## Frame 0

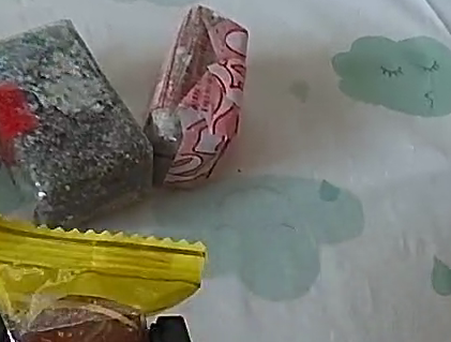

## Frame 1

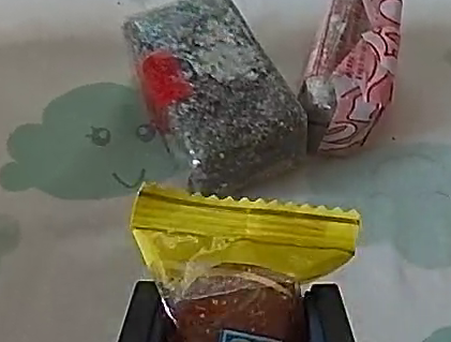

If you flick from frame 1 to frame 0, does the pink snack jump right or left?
left
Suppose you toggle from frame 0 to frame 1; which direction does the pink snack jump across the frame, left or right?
right
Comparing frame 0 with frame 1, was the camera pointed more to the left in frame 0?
no
